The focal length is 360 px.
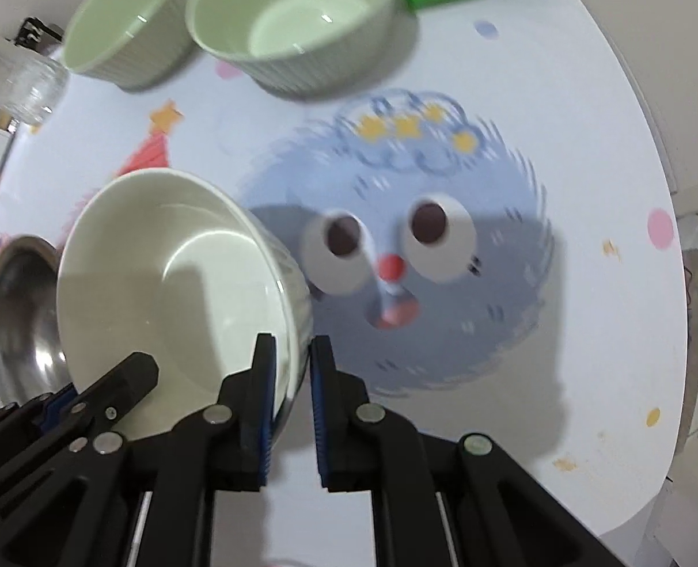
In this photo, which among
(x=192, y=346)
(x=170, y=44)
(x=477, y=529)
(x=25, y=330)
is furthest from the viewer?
(x=25, y=330)

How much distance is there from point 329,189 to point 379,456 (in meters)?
0.149

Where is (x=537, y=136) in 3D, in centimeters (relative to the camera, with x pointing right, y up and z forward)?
(11.1, 8.0, 16.9)

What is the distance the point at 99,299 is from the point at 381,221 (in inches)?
5.72

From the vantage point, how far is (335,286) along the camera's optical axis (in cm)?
18.9

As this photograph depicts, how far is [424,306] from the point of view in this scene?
0.595 ft

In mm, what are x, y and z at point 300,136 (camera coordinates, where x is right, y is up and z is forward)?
(-27, 85, 192)

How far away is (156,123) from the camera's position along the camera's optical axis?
210mm

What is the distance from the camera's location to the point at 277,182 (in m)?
0.194

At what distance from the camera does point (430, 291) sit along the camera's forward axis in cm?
18.1

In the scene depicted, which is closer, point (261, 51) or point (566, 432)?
point (566, 432)

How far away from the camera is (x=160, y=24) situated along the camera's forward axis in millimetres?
157

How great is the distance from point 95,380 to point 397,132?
0.198 meters

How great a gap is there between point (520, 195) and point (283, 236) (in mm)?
134

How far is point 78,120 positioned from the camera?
0.744 feet

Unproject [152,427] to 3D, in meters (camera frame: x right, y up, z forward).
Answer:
(-0.082, -0.065, 0.128)

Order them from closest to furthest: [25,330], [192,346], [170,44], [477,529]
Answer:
[477,529], [192,346], [170,44], [25,330]

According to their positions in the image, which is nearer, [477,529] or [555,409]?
[477,529]

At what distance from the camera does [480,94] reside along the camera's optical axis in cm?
17.4

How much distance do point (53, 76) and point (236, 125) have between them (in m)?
0.247

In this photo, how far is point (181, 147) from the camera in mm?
205

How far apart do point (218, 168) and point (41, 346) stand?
0.231m
